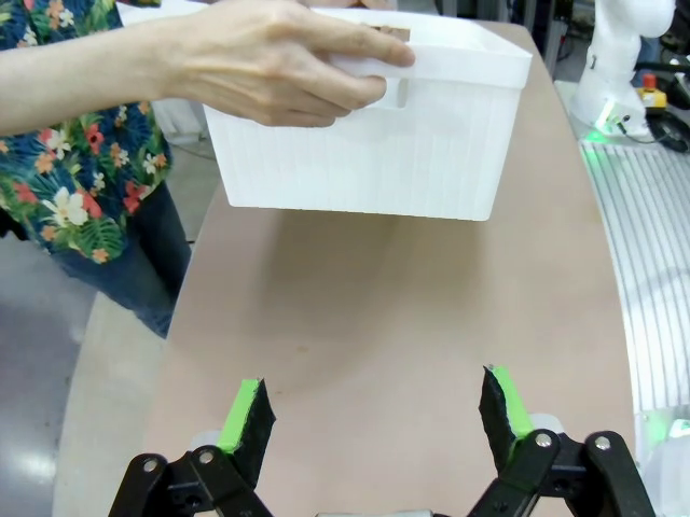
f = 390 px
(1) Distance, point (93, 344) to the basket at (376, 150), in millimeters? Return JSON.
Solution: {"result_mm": 1799}
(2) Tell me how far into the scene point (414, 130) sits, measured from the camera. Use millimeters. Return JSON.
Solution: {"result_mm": 307}
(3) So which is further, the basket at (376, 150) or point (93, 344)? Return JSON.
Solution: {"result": "point (93, 344)"}
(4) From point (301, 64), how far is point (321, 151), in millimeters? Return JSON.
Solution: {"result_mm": 122}
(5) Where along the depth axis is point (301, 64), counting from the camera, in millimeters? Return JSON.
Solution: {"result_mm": 210}
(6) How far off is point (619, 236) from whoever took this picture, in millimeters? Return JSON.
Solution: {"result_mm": 628}
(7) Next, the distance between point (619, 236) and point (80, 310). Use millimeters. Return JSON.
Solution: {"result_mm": 2177}
